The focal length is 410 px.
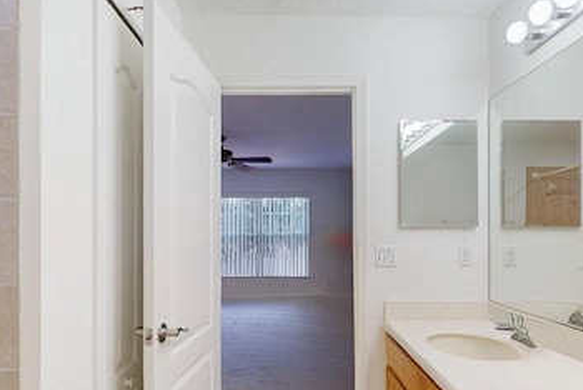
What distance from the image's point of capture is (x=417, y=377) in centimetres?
150

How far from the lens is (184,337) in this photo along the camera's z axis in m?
1.48

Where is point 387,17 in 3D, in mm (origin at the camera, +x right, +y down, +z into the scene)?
(493, -905, 2209)

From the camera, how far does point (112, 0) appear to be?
1.34m

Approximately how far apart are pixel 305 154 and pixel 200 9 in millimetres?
4495

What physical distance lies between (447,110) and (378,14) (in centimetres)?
61

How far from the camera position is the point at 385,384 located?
6.67 feet

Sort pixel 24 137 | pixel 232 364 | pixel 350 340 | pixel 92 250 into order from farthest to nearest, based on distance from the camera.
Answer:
1. pixel 350 340
2. pixel 232 364
3. pixel 92 250
4. pixel 24 137

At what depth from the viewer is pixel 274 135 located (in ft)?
17.6

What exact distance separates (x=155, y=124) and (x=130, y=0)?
49 cm

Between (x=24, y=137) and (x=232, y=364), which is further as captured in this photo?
(x=232, y=364)

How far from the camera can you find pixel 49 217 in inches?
37.7

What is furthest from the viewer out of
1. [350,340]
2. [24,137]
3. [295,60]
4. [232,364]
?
[350,340]

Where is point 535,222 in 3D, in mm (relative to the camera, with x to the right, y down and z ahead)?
(1062, 127, 1788)

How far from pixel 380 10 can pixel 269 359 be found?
3364 millimetres

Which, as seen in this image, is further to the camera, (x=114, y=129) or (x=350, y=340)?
(x=350, y=340)

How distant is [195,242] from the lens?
1671 millimetres

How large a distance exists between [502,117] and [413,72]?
493 millimetres

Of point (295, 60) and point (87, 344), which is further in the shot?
point (295, 60)

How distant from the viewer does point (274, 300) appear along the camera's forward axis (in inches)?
307

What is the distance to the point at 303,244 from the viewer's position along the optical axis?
327 inches

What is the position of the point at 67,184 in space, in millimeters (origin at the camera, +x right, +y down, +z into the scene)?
(-571, -23, 1045)

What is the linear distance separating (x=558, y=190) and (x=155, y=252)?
1.57m
